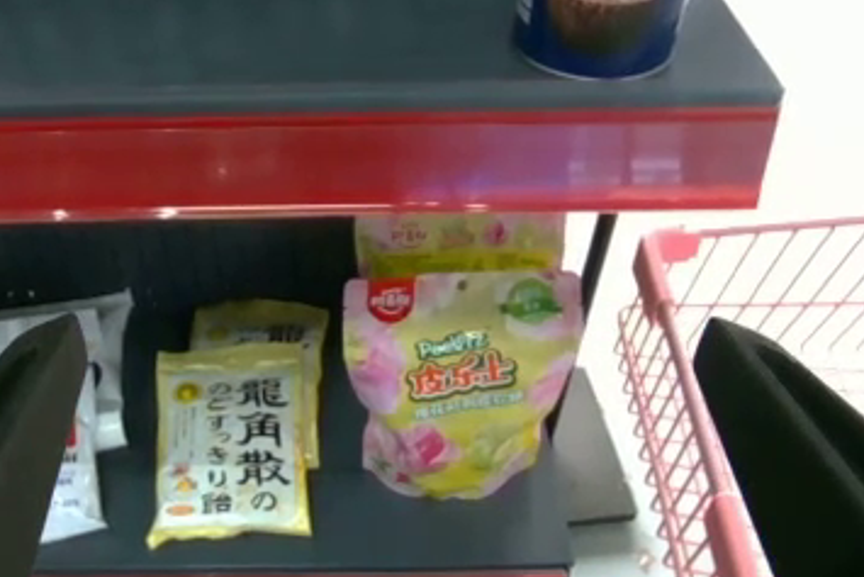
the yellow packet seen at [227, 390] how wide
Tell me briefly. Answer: Something like 120 millimetres.
